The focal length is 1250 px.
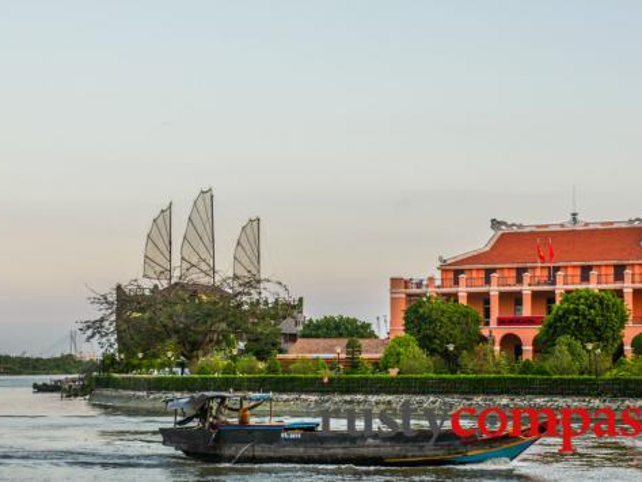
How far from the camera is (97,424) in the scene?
6066 cm

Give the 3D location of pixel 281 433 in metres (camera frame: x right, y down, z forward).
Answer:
(-1.27, 6.22, 40.48)

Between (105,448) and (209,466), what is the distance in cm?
674

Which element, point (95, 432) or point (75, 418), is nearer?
point (95, 432)

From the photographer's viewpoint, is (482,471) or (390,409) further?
(390,409)

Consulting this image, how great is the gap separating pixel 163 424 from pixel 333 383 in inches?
471

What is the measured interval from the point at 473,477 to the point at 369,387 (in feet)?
102

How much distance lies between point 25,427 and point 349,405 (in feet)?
57.5

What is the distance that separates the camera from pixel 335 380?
69121 millimetres

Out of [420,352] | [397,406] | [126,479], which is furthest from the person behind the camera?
[420,352]

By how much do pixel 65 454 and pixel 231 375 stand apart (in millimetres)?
30736

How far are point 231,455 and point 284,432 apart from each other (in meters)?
1.95

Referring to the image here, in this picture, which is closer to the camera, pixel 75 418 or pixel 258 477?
pixel 258 477

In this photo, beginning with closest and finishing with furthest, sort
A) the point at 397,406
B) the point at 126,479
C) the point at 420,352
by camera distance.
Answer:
the point at 126,479
the point at 397,406
the point at 420,352

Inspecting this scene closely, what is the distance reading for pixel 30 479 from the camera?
124 feet

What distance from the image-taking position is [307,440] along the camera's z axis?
39972mm

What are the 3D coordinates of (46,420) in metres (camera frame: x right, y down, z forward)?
(-14.56, 9.52, 66.71)

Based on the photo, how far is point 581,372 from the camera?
71163mm

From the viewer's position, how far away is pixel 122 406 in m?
78.6

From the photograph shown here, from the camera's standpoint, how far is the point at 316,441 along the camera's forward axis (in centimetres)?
3981

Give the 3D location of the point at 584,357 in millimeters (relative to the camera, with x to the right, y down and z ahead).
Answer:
(15360, 6810, 73097)

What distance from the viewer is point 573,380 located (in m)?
62.9

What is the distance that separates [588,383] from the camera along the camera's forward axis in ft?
205
